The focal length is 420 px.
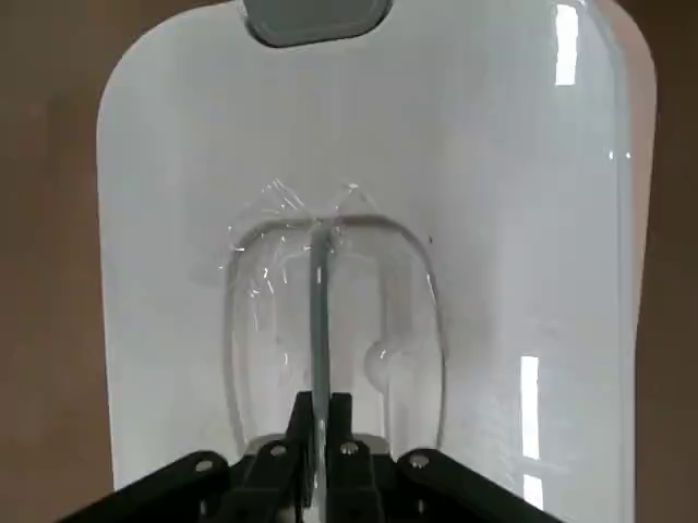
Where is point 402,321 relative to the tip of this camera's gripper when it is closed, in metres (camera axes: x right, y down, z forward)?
(0.032, -0.028, 0.037)

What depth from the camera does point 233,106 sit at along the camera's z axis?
207 millimetres

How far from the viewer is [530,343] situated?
0.18 meters

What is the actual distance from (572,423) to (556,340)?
0.04m

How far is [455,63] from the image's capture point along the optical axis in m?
0.18

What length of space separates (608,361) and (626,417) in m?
0.03

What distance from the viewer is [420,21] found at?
18.5cm

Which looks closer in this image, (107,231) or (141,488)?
(141,488)

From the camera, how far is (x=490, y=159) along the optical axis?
183mm

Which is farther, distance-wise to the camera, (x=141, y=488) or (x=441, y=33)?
(x=441, y=33)

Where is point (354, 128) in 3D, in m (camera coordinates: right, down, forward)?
(0.002, -0.063, 0.196)

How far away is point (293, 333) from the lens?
203 millimetres

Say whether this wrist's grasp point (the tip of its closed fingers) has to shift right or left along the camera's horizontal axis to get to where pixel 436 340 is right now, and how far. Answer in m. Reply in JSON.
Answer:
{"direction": "right", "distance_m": 0.047}

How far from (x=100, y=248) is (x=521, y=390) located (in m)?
0.23

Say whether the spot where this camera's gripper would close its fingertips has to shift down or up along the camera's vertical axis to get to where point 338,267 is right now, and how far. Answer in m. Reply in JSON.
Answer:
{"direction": "up", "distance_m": 0.053}

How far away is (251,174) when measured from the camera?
0.21 meters

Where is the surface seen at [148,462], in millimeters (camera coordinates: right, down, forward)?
(-104, 103, 215)

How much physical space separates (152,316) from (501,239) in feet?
0.59

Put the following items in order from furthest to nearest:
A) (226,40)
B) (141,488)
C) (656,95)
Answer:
1. (226,40)
2. (656,95)
3. (141,488)

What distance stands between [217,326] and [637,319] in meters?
0.19

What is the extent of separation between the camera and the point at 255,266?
210mm

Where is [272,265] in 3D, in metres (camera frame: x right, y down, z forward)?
(-0.038, 0.001, 0.207)

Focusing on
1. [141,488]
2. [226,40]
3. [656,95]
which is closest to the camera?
[141,488]

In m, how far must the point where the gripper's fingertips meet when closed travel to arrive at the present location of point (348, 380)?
0.04

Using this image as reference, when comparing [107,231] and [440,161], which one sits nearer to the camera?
[440,161]

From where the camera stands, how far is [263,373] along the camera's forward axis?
208mm

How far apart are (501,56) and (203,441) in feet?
0.75
